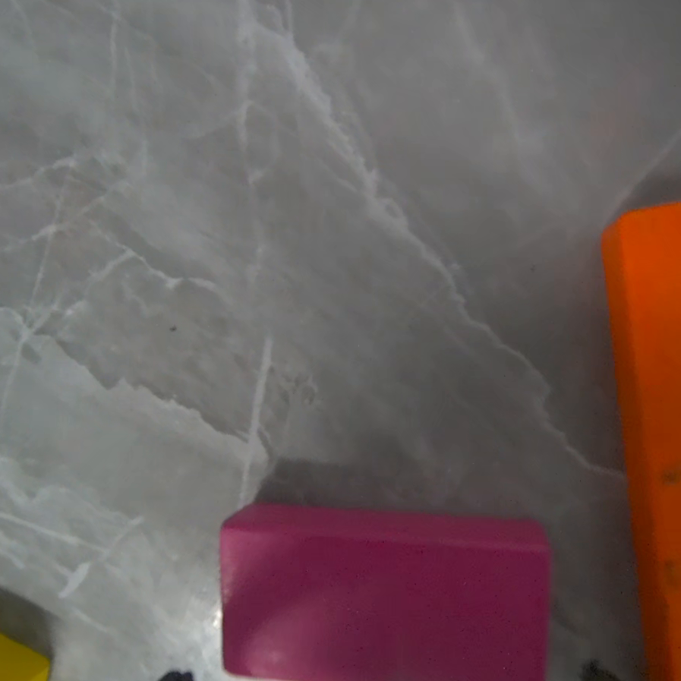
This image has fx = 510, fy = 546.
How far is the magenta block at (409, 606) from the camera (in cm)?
9.4
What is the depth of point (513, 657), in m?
0.090
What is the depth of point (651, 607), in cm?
9.4
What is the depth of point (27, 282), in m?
0.115
